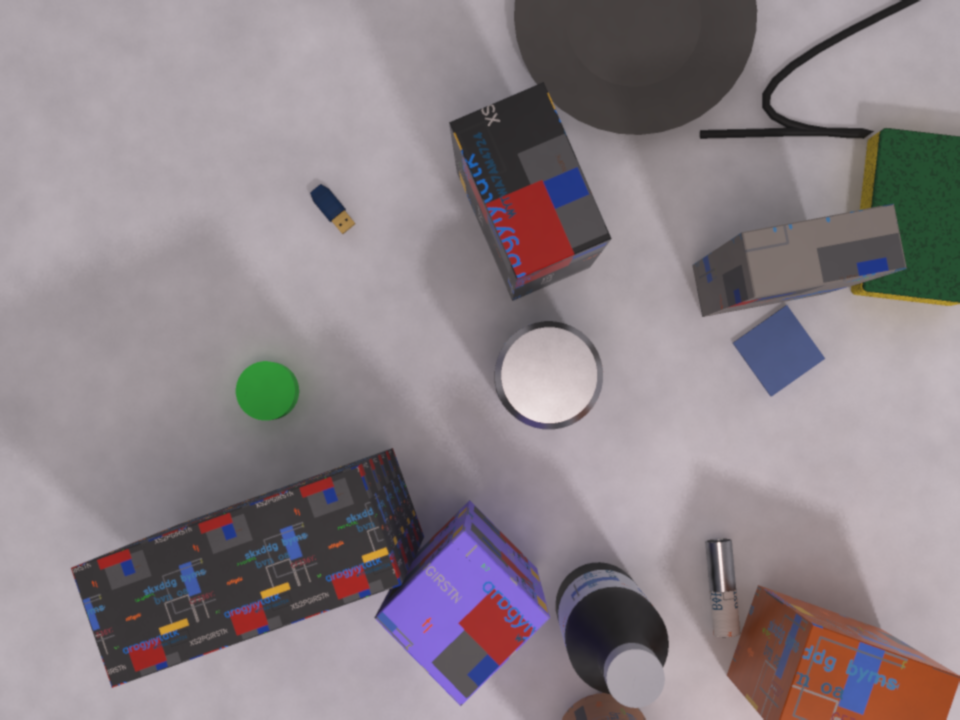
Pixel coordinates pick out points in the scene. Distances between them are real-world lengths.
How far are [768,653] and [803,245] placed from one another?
26.4 cm

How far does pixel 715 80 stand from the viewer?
885 mm

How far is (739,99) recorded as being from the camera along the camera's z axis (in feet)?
2.946

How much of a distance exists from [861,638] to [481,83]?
44.8cm

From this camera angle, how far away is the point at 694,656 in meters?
0.887

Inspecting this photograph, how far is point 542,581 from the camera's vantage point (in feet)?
2.918

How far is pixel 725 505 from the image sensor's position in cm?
89.0

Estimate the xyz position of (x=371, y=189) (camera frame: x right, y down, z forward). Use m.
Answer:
(-0.076, -0.120, 0.899)

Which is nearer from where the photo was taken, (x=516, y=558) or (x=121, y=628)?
(x=121, y=628)

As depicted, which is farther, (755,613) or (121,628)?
(755,613)

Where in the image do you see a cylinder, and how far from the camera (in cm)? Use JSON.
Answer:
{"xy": [267, 390], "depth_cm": 87.5}

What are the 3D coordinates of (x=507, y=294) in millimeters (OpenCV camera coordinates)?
(19, -46, 895)

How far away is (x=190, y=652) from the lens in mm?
662

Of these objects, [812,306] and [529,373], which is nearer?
[529,373]

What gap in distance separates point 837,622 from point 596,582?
155 mm

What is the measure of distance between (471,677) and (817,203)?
42.4cm

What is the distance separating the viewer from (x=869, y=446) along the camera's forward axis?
0.890 m

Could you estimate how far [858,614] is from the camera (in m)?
0.887
